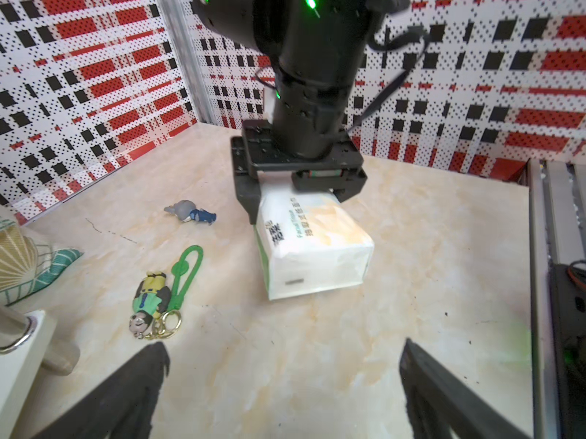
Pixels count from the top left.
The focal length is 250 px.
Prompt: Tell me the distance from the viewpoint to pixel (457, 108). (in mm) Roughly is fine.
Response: 413

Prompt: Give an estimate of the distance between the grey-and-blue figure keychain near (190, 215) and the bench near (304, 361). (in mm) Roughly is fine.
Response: 252

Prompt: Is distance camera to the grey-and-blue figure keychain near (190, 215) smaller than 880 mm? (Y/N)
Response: Y

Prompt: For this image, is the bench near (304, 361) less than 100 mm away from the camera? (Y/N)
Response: N

